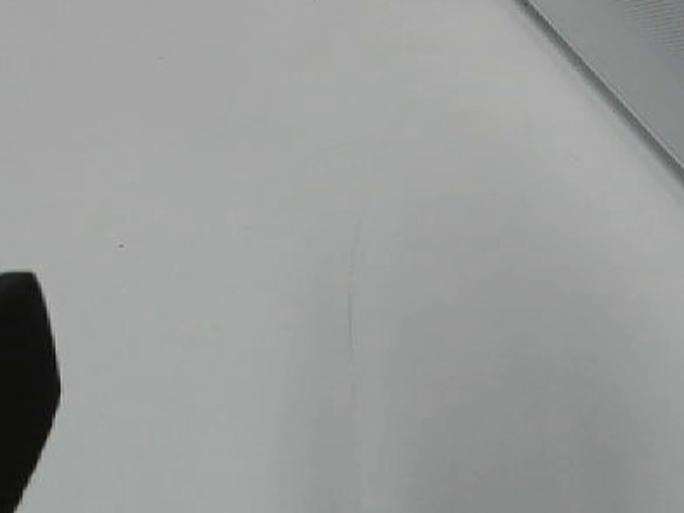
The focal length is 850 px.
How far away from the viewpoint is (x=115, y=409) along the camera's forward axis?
1.262 feet

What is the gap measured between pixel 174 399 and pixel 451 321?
12.7 centimetres

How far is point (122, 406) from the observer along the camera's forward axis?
38.5cm

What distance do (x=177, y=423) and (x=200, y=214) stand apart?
0.11 m

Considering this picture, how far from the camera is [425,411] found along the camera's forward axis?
1.231 ft

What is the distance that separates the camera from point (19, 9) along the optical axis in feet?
1.77

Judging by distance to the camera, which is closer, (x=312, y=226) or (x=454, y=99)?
(x=312, y=226)

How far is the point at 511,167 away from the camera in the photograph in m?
0.45

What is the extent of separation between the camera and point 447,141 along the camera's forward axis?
45.9cm

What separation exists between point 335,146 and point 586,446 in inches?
7.85

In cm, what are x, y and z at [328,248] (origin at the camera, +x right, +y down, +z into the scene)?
(-0.7, -0.4, 42.4)

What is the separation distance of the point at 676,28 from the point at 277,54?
22.8 centimetres

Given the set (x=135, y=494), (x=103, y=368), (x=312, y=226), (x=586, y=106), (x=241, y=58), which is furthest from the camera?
(x=241, y=58)

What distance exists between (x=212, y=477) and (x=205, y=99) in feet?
0.71

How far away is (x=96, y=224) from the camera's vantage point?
1.448 ft

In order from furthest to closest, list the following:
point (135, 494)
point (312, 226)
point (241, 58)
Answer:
1. point (241, 58)
2. point (312, 226)
3. point (135, 494)

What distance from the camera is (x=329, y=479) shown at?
0.36 metres

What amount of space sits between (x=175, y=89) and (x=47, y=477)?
0.22 meters

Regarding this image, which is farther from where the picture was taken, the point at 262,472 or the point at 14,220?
the point at 14,220

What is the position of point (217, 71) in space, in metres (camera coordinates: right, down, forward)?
(-0.074, -0.108, 0.499)

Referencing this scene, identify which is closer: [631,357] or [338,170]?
[631,357]

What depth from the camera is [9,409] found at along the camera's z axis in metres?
0.11

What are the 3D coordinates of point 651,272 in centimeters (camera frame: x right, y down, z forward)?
(14.8, 0.8, 40.6)
